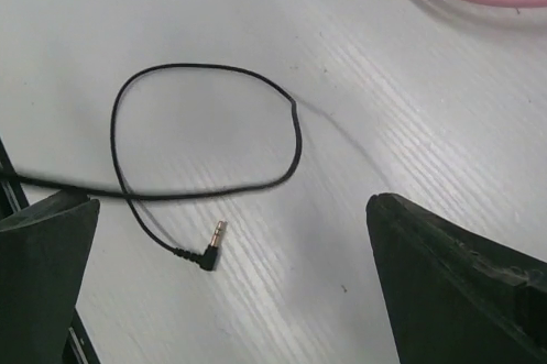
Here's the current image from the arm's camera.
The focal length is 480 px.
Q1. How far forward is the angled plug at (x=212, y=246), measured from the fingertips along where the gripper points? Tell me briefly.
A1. Still 4.5cm.

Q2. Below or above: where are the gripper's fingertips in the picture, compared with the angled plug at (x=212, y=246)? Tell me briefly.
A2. In the picture, the gripper's fingertips are above the angled plug at (x=212, y=246).

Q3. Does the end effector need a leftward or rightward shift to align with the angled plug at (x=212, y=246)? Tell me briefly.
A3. Going by the photo, left.

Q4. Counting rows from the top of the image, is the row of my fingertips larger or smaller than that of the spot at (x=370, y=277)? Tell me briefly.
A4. The row number is smaller for the fingertips.

